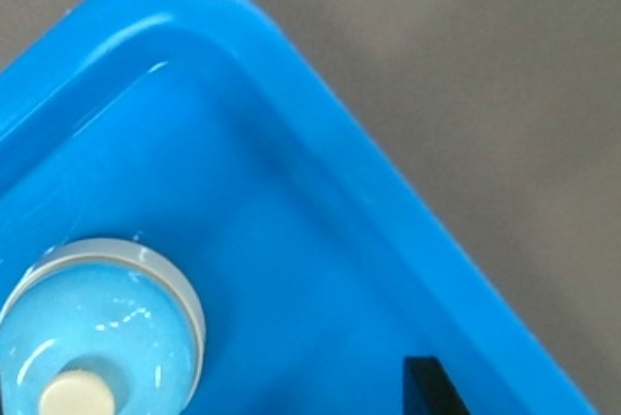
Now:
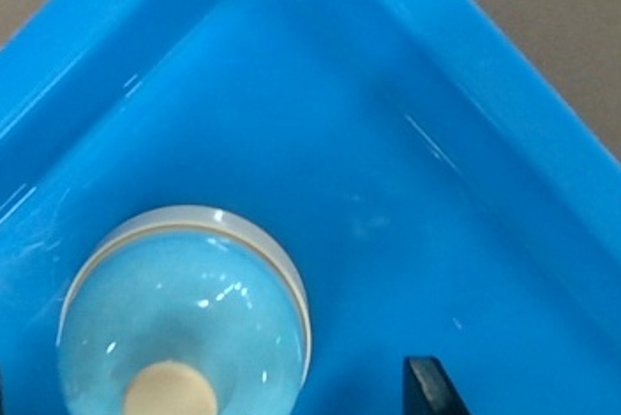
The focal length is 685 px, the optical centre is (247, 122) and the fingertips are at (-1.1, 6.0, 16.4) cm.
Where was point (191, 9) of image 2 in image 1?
[122, 79]
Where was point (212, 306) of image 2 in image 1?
[120, 326]
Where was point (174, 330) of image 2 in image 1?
[87, 344]
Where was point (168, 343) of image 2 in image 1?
[81, 354]
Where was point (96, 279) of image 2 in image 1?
[28, 297]
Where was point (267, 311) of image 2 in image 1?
[164, 331]
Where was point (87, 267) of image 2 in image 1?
[21, 285]
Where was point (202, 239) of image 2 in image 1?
[117, 270]
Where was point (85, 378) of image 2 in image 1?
[12, 379]
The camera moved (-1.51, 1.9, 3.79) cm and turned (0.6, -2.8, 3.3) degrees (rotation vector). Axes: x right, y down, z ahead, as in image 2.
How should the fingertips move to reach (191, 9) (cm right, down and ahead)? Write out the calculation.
Same point in image 1: (122, 79)
Lens distortion: small
Corrected for the turn = (122, 79) rotated by (-0.6, 2.8, -3.3) degrees = (154, 93)
Parallax in y = 93 - 9 = 84 px
Pixels from centre = 93 - 122 = -29 px
Depth = (focal length · move down - pixels from centre · move ahead) / parallax = (685 · 1.9 - (-29) · 3.79) / 84 = (1301.5 - (-109.91)) / 84 = 1411.41 / 84 = 16.8 cm
Right of the camera = (x - centre x) · depth / focal length = (191 - 247) · 16.8 / 685 = -1.4 cm
Down from the camera = (y - centre y) · depth / focal length = (9 - 122) · 16.8 / 685 = -2.8 cm
Offset = (right, down, depth) - fingertips = (-1.4, -2.8, 16.8) - (-1.1, 6.0, 16.4) = (-0.3, -8.8, 0.4) cm
If I closed now, would that point be between the fingertips? no
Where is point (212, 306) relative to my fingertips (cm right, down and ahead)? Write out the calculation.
Same point in image 1: (120, 326)
Lens distortion: small
Corrected for the turn = (120, 326) rotated by (-0.6, 2.8, -3.3) degrees = (166, 338)
Parallax in x = 166 - 212 = -46 px
Pixels from centre = 166 - 247 = -81 px
Depth = (focal length · move right - pixels from centre · move ahead) / parallax = (685 · (-1.51) - (-81) · 3.79) / (-46) = (-1034.35 - (-306.99)) / (-46) = -727.36 / (-46) = 15.8 cm
Right of the camera = (x - centre x) · depth / focal length = (212 - 247) · 15.8 / 685 = -0.8 cm
Down from the camera = (y - centre y) · depth / focal length = (306 - 122) · 15.8 / 685 = 4.2 cm
Offset = (right, down, depth) - fingertips = (-0.8, 4.2, 15.8) - (-1.1, 6.0, 16.4) = (0.3, -1.8, -0.6) cm
If I closed now, would that point be between the fingertips? no
